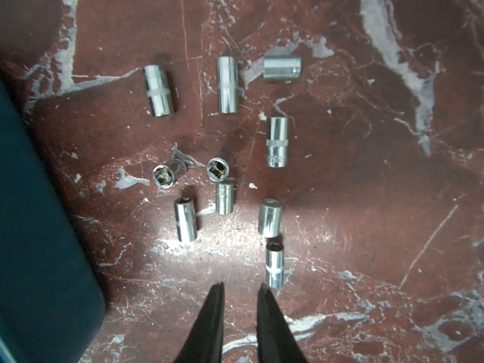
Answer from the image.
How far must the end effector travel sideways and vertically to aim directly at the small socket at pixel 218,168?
Move 1.2 centimetres to the left and 4.2 centimetres up.
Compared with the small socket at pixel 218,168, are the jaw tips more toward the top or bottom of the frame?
The jaw tips are closer to the bottom edge than the small socket at pixel 218,168.
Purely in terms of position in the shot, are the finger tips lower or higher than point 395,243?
In the shot, the finger tips appear lower than point 395,243.
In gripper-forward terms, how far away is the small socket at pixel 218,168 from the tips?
About 4.1 centimetres.
